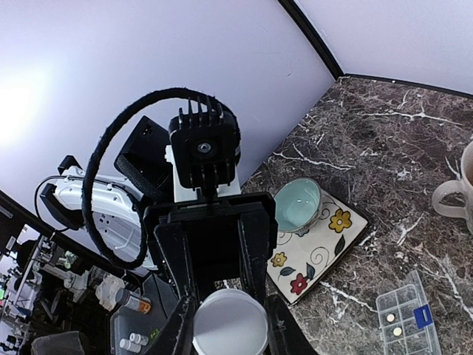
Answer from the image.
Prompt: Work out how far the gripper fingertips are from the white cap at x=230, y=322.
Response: 0.015 m in a straight line.

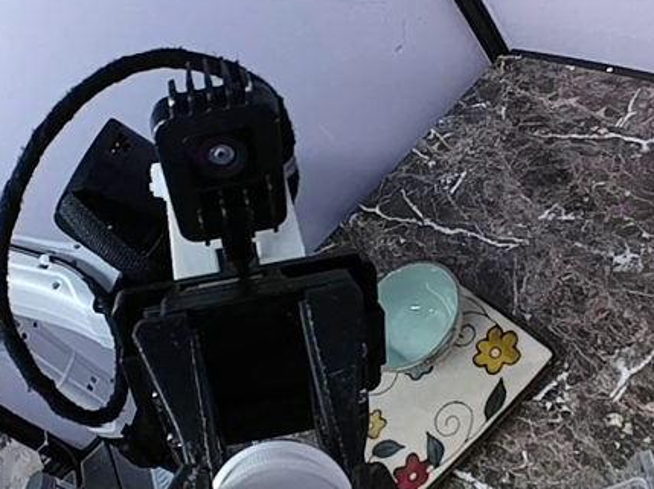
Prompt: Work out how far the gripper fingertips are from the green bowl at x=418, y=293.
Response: 0.441 m in a straight line.

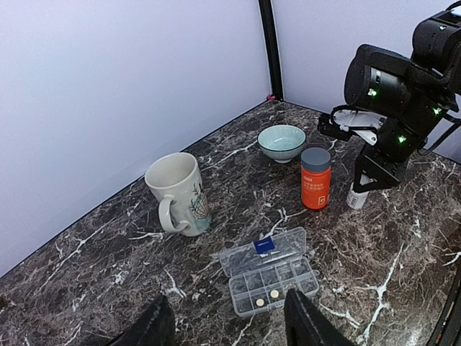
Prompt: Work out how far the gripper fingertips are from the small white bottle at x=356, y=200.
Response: 0.358 m in a straight line.

